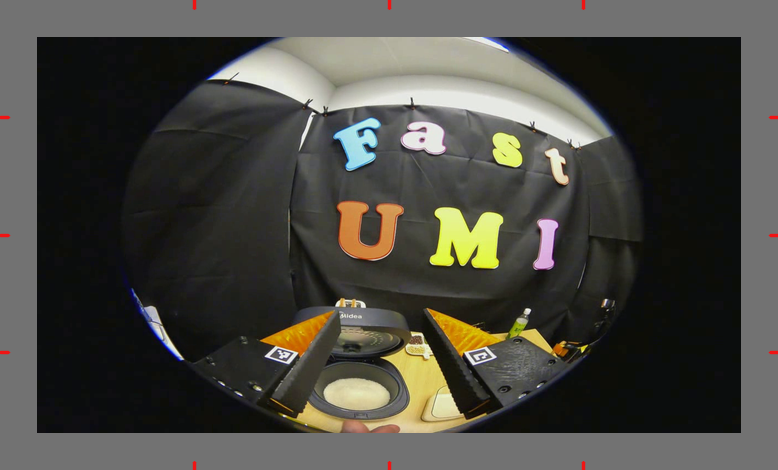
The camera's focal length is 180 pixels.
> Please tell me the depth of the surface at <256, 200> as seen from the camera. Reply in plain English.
Around 60.2 centimeters.
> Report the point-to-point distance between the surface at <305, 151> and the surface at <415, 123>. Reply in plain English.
They're about 60.8 centimeters apart.
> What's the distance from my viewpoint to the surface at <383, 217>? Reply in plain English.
Roughly 77.7 centimeters from the viewpoint.
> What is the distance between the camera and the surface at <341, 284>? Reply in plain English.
It's 80.3 centimeters away.
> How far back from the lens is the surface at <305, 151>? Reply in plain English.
Somewhere near 77.5 centimeters.
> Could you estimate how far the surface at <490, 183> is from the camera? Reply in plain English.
Its depth is about 67.4 centimeters.
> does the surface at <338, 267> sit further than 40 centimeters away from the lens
Yep
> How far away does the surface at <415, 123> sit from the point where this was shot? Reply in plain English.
About 70.5 centimeters.
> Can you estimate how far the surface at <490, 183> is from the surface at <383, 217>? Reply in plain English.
The distance is about 53.3 centimeters.
